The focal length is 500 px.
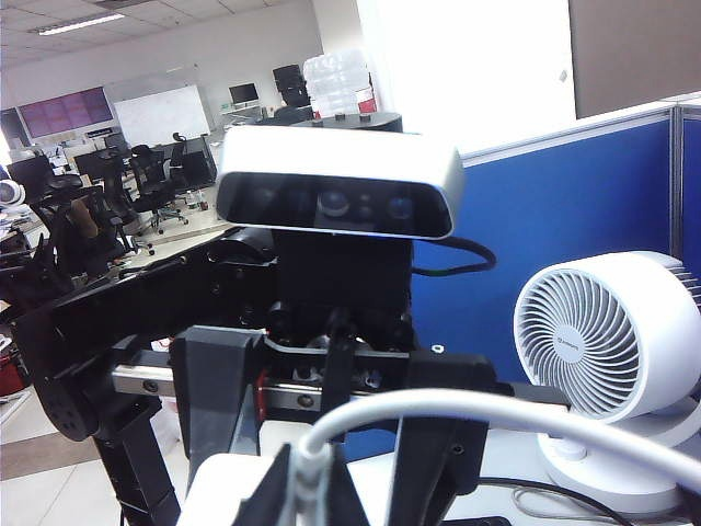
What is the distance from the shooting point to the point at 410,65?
6.135 feet

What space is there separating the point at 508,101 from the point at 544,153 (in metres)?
1.414

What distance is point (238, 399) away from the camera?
166 mm

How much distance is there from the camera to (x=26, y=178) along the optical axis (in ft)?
13.008

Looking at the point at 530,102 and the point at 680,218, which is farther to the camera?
the point at 530,102

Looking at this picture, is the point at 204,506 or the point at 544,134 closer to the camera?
the point at 204,506

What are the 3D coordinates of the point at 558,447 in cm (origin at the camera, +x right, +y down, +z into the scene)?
(26.2, 24.2, 65.1)

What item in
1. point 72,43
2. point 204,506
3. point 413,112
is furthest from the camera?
point 72,43

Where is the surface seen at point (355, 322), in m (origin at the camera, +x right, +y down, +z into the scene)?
(-0.001, 0.024, 0.192)

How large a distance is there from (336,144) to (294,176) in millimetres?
16

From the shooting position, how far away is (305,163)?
143mm

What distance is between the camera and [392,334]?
192 mm

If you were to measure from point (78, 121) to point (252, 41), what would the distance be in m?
2.134

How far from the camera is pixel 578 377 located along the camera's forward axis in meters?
0.599

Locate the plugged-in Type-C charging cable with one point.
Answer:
(461, 412)

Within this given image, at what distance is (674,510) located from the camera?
1.813ft

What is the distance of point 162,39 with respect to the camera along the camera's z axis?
555.5 cm

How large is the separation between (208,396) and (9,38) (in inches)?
271.57
